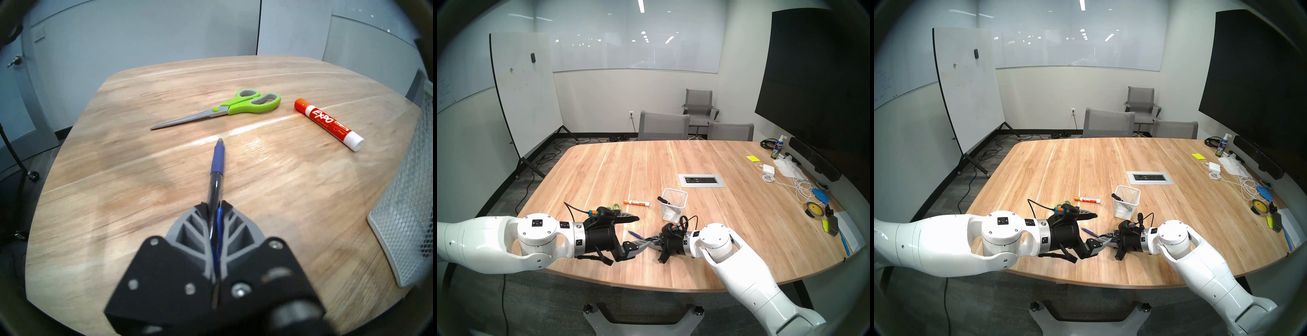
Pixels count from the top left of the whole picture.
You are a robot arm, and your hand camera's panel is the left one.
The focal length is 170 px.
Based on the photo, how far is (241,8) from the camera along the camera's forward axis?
151.4cm

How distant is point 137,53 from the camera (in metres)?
1.415

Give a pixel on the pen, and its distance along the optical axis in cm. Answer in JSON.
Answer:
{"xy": [216, 164], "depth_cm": 14.4}

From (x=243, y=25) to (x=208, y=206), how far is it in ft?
7.233

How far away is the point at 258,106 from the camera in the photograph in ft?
0.757

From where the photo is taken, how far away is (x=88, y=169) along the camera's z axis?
154 millimetres

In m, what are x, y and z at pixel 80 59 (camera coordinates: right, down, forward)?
(-1.202, -0.933, 1.215)

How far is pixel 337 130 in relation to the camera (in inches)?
7.29

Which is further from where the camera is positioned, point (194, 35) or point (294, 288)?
point (194, 35)

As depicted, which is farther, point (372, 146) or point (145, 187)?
point (372, 146)

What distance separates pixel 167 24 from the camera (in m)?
1.355

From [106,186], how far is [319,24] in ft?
9.187

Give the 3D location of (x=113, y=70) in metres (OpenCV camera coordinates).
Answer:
(-0.961, -0.882, 1.414)

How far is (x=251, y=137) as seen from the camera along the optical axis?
193 millimetres

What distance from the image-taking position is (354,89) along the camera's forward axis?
377 millimetres

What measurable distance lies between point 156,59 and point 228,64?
1391mm

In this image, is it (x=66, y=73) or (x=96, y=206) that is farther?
(x=66, y=73)

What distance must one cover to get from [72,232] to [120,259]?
0.159ft
